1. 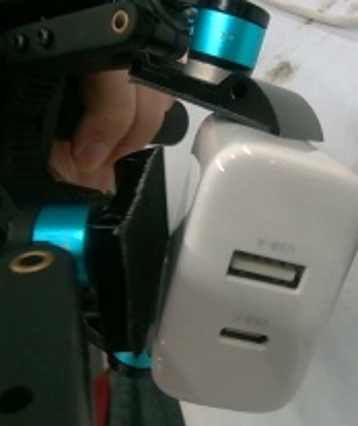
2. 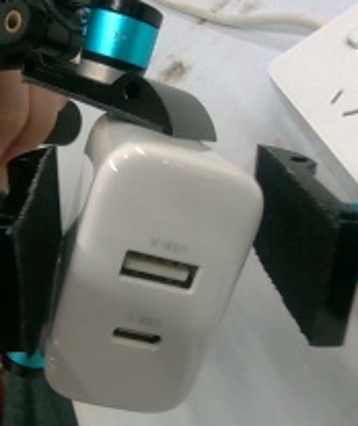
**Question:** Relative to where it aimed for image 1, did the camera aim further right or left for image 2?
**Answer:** Right

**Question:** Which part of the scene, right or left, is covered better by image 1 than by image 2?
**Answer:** Left

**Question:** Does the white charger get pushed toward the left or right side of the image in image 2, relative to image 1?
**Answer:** Left

